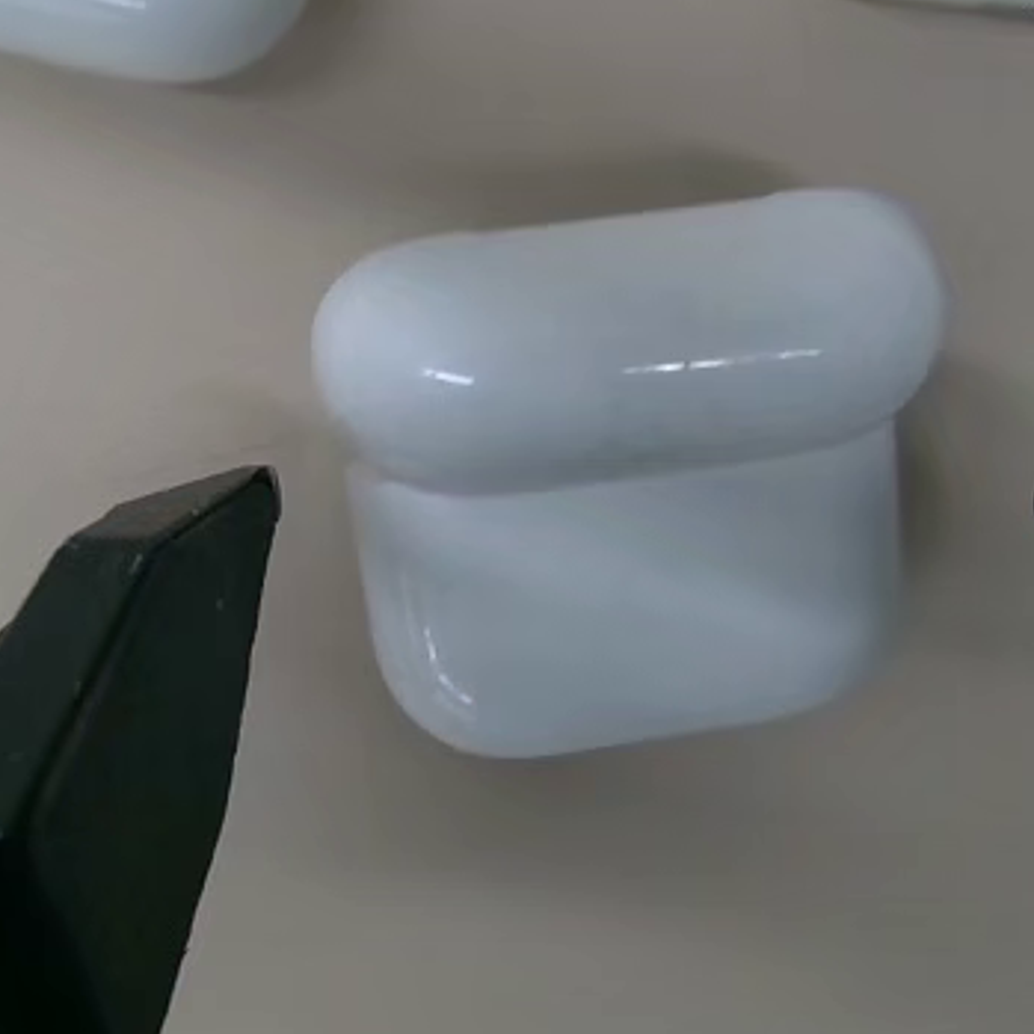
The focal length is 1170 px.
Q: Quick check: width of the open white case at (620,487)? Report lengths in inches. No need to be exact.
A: Just about 2 in.
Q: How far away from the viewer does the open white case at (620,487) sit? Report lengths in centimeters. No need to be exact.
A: Roughly 10 cm from the viewpoint.
